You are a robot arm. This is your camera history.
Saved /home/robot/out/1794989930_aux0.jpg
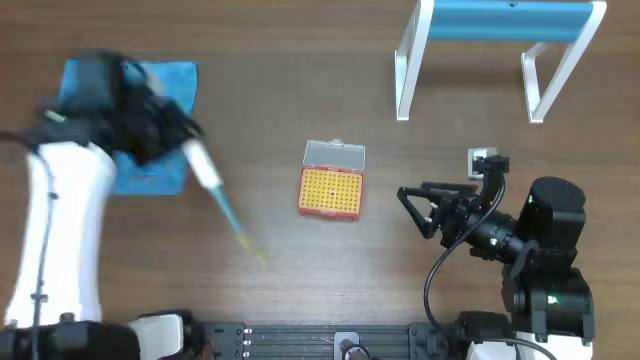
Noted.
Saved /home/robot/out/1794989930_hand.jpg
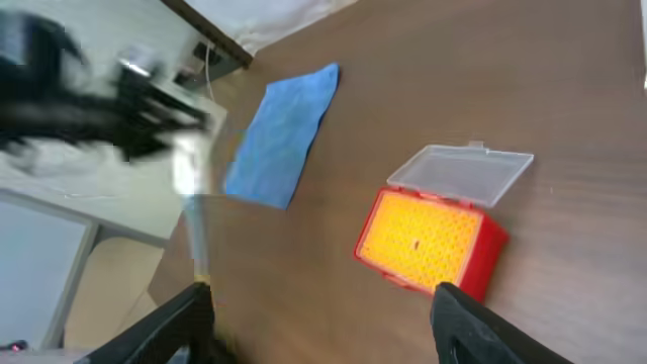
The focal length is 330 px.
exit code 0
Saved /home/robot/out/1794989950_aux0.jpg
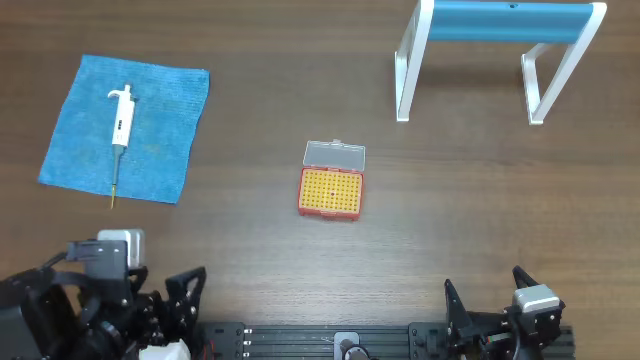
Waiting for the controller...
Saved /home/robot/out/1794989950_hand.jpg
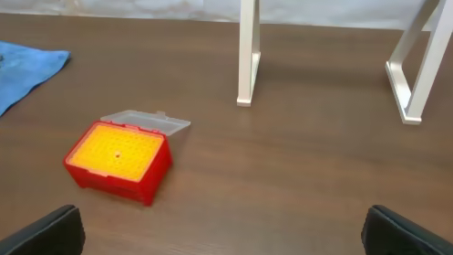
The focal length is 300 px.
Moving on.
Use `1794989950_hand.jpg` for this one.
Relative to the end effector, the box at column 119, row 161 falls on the left.
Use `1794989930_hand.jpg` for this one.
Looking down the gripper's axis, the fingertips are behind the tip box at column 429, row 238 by 0.17 meters.
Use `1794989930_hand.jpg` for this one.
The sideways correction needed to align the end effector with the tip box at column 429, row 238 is 0.10 meters right.
